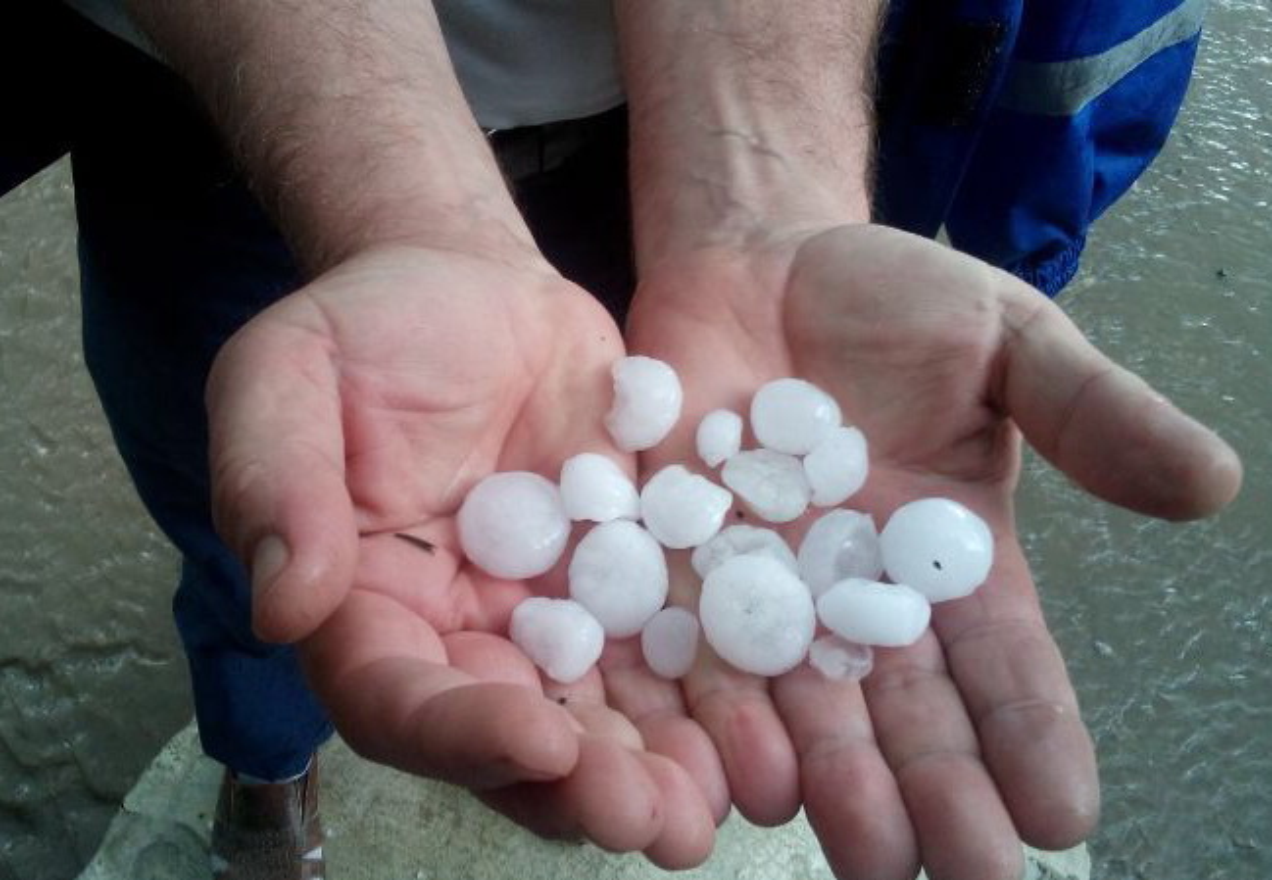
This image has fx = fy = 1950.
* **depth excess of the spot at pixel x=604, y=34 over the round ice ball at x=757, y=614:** 0.09 m.
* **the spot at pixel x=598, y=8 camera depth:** 0.49 m.
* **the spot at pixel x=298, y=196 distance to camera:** 0.44 m.
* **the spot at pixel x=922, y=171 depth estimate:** 0.49 m.
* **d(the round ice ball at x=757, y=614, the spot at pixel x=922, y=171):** 0.14 m.
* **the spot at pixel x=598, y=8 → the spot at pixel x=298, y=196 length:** 0.10 m.
